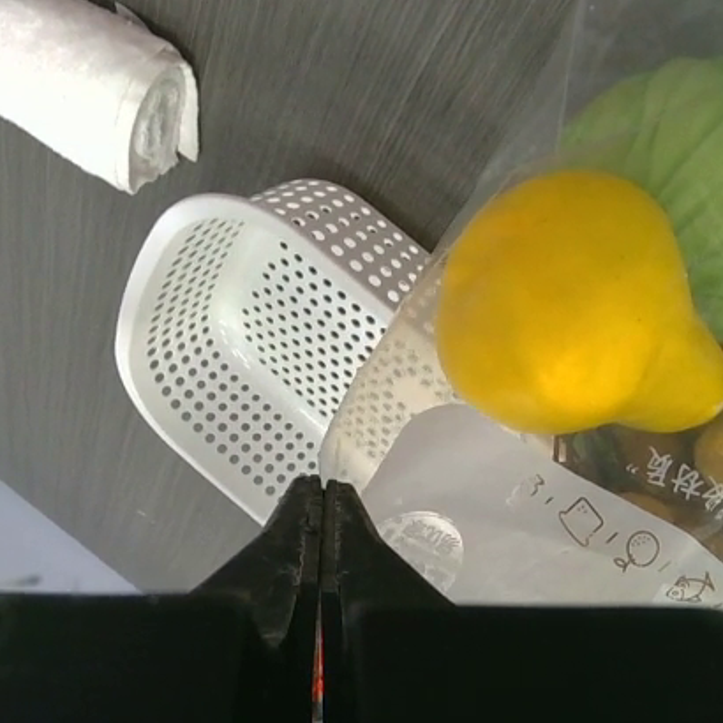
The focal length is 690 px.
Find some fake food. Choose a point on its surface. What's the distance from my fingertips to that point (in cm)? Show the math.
Where the fingertips would meet: at (324, 488), depth ≈ 14.9 cm
Fake food: at (572, 309), depth ≈ 17.3 cm
Forward = object depth - fingertip depth = 17.3 - 14.9 = 2.4 cm
Right of the fingertips ≈ 6.2 cm
Down from the fingertips ≈ -4.2 cm
Total distance = sqrt(forward^2 + right^2 + down^2) = sqrt(2.4^2 + 6.2^2 + (-4.2)^2) = 7.9 cm
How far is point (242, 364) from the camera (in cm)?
52.2
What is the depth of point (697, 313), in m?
0.189
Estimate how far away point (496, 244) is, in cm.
18.5
